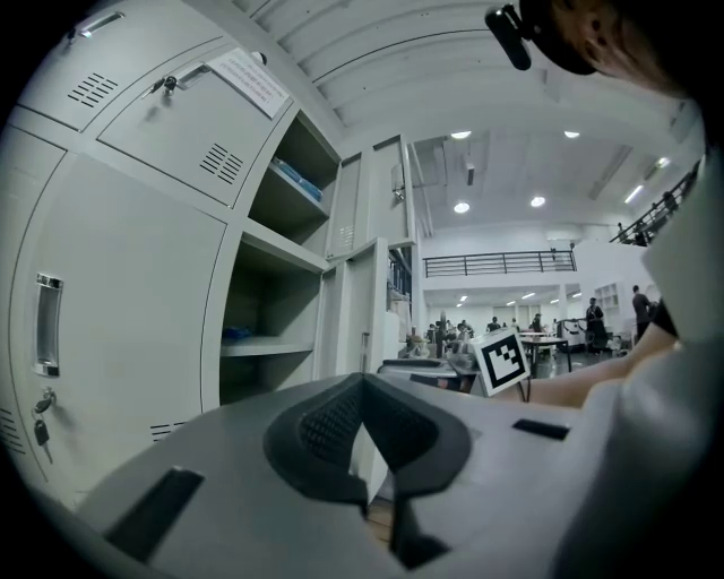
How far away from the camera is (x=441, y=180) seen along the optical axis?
4.12 m

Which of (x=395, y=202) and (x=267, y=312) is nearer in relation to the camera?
(x=395, y=202)

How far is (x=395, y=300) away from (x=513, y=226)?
636.8 cm

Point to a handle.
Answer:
(49,322)

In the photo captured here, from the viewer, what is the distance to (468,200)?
464.2 centimetres

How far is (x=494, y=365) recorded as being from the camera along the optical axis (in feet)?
0.53

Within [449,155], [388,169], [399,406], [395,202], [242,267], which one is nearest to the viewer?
[399,406]

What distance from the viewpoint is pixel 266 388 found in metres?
0.56

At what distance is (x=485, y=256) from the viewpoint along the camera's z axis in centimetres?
535.1

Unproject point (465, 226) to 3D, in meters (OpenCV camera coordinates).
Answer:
(4.055, -2.455, 5.831)

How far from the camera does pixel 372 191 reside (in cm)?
45.2

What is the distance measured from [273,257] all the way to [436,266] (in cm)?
660.9

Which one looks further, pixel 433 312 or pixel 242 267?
pixel 433 312

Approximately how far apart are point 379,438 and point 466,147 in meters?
5.25

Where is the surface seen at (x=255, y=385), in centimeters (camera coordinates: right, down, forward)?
(-42.8, 38.6, 57.8)

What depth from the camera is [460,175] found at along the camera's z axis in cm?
384.2

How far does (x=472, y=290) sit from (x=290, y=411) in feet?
22.09

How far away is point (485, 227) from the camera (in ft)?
18.00
